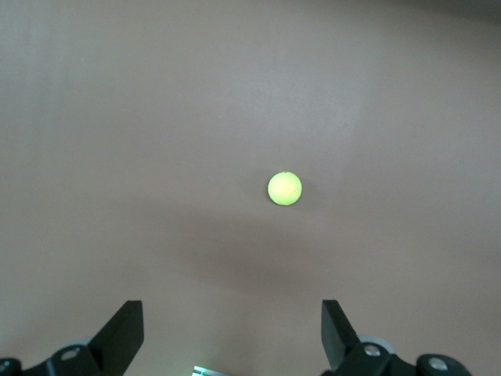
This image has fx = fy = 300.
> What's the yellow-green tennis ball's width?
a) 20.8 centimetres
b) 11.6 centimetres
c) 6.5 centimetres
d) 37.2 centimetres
c
